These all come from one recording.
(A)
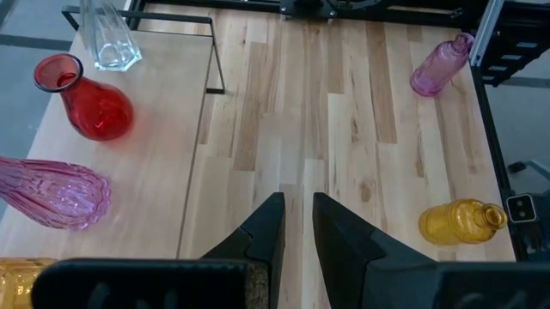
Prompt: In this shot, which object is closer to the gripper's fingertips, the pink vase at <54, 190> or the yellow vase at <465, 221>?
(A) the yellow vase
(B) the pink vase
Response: (B)

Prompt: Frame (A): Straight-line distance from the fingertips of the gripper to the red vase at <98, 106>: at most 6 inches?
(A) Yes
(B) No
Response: (B)

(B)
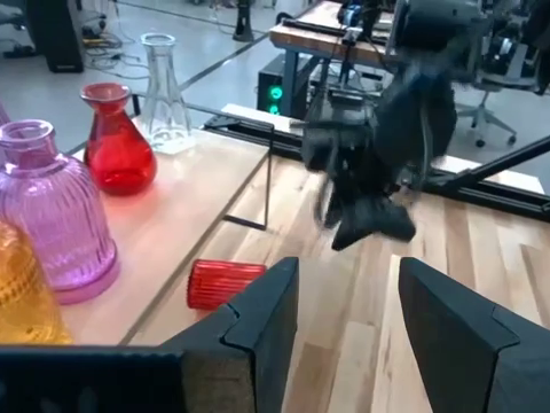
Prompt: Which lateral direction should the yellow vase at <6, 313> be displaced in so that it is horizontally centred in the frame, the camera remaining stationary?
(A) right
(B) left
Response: (A)

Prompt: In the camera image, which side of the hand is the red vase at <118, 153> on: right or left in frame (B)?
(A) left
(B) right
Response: (A)

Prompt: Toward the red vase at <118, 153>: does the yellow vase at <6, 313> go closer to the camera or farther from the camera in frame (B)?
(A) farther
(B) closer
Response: (A)

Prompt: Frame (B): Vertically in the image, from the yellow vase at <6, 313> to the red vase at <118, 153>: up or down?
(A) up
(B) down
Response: (A)

